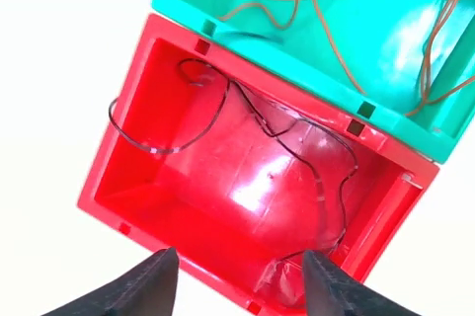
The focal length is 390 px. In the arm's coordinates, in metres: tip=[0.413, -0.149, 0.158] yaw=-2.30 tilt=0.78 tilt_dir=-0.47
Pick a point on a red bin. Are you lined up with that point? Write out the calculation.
Red bin: at (263, 191)
Where the gripper would land if lowered straight down: (293, 209)
Error right in the picture ≈ -0.022 m
Error up in the picture ≈ 0.013 m
Picture right, in the arm's axes = (cos(yaw), sin(yaw)) = (cos(-2.30), sin(-2.30)) = (-0.666, -0.746)
Picture up, in the arm's axes = (-sin(yaw), cos(yaw)) = (0.746, -0.666)
Move = error right * picture right + error up * picture up = -0.022 * (-0.666, -0.746) + 0.013 * (0.746, -0.666) = (0.024, 0.008) m
Target = tip + move = (0.413, -0.149) + (0.024, 0.008) = (0.437, -0.141) m
Distance to move = sqrt(0.024^2 + 0.008^2) = 0.025 m
Lined up (within 0.02 m)? 0.025 >= 0.02, so no
